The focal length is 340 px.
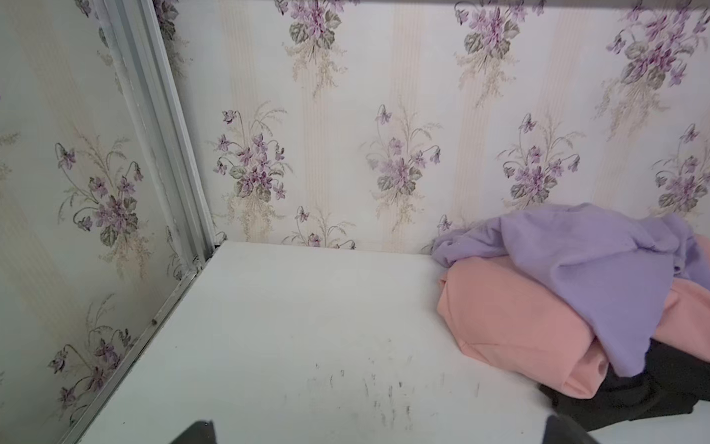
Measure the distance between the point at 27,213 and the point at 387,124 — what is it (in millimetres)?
411

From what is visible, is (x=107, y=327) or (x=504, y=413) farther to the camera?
(x=107, y=327)

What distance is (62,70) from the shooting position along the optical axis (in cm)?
37.3

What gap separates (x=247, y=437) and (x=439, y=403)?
0.186 metres

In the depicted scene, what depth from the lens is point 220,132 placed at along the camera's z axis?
1.781 feet

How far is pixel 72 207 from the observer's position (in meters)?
0.384

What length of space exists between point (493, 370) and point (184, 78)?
55.5cm

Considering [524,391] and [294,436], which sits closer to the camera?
[294,436]

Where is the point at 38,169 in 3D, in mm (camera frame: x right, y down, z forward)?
(-299, -45, 350)

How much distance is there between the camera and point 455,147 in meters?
0.508

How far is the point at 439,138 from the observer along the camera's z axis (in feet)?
1.658

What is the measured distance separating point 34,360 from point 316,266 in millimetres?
312

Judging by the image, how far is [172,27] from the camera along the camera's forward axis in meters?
0.499

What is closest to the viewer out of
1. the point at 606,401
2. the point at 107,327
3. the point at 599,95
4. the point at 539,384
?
the point at 606,401

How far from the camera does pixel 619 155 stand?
0.481m

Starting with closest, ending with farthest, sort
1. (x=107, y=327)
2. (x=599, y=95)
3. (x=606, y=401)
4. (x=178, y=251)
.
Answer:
(x=606, y=401) < (x=107, y=327) < (x=599, y=95) < (x=178, y=251)

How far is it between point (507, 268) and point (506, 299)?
0.145ft

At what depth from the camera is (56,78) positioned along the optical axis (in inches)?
14.45

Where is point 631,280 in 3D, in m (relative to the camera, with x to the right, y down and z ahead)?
(0.288, 0.057, 0.324)

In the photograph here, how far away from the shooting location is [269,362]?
375 mm

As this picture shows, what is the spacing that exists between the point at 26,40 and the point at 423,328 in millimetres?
475

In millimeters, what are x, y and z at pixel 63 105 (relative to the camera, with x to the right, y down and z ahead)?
(-293, -108, 374)

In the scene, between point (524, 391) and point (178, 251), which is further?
point (178, 251)
